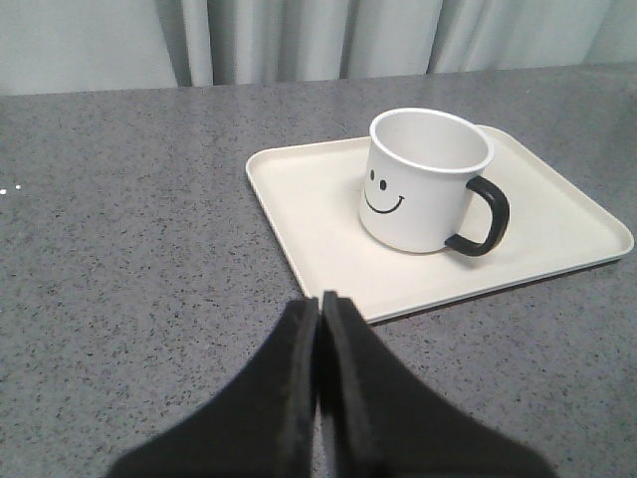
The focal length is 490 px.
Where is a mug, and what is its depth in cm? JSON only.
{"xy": [394, 209], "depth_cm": 36.5}
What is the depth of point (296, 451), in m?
0.063
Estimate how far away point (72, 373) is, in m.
0.283
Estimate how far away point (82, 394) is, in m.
0.274
